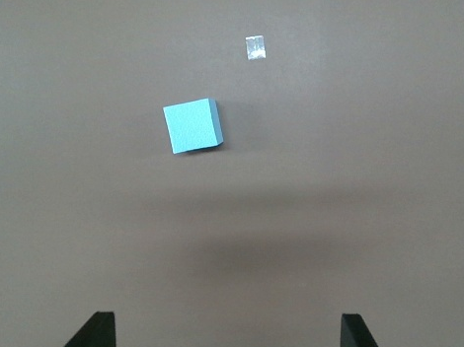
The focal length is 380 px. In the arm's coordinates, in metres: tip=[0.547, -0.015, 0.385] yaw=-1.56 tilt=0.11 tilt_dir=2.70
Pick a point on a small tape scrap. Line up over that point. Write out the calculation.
Small tape scrap: pixel (255, 47)
Spot straight below the gripper: (260, 169)
Error right in the image ≈ -0.004 m
Error up in the image ≈ 0.166 m
Image right, in the arm's axes = (cos(yaw), sin(yaw)) = (cos(-1.56), sin(-1.56)) = (0.011, -1.000)
Image up, in the arm's axes = (-sin(yaw), cos(yaw)) = (1.000, 0.011)
Move = error right × image right + error up × image up = -0.004 × (0.011, -1.000) + 0.166 × (1.000, 0.011) = (0.166, 0.006) m
New position = tip + move = (0.547, -0.015) + (0.166, 0.006) = (0.713, -0.009) m
Distance to move = √(0.166² + 0.006²) = 0.166 m
Already lined up (within 0.02 m)? 0.166 ≥ 0.02, so no
